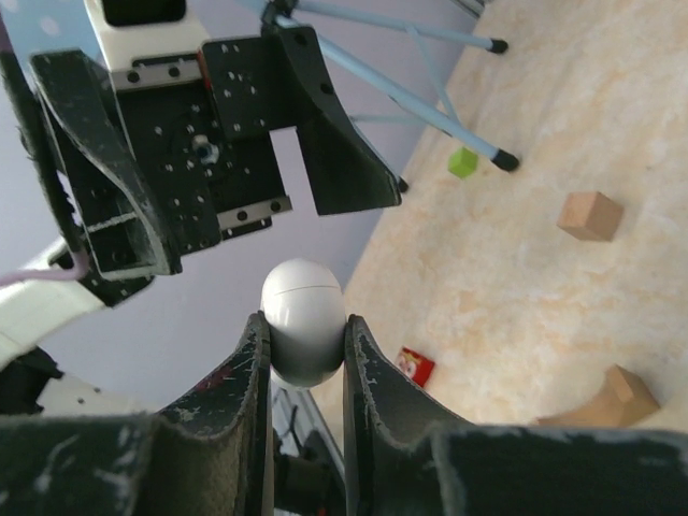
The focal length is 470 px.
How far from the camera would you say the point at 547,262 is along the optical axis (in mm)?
418

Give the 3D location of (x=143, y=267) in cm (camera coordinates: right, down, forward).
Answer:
(-7.8, 0.4, 17.9)

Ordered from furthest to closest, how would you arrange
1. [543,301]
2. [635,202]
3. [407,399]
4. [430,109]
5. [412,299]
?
[412,299]
[430,109]
[543,301]
[635,202]
[407,399]

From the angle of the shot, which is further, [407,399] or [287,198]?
[287,198]

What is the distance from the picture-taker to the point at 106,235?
207 millimetres

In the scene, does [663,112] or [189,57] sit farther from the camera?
[663,112]

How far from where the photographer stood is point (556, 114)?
49.6cm

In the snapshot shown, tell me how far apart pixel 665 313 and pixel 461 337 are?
0.649ft

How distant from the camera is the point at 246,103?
243 millimetres

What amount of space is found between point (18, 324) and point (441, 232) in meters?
0.46

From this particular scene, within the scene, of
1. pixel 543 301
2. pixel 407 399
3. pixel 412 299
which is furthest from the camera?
pixel 412 299

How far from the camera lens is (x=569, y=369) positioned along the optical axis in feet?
1.16

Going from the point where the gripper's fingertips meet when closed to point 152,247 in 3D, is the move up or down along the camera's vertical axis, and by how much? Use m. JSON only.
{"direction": "up", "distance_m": 0.025}

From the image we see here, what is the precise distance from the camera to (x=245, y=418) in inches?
2.87

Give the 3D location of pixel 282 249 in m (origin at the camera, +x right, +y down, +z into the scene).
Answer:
(-0.108, -0.014, 0.808)

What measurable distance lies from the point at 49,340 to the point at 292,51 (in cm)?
71.0

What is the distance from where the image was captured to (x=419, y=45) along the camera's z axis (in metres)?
0.60

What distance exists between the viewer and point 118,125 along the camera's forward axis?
0.23m

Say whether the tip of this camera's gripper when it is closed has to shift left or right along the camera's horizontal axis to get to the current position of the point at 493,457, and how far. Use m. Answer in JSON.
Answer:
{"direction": "right", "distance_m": 0.020}

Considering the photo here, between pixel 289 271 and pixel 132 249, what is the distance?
10.7cm

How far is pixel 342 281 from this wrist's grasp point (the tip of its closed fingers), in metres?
0.70

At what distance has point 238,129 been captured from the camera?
240 millimetres

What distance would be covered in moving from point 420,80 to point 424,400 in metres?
0.82

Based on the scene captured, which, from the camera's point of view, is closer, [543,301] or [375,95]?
[543,301]

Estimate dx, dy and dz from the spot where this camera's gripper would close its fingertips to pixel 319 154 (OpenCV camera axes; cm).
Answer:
(-0.3, -7.4, 8.8)

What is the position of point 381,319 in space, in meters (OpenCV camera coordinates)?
(0.050, 0.085, 0.641)

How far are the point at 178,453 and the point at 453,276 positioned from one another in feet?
1.72
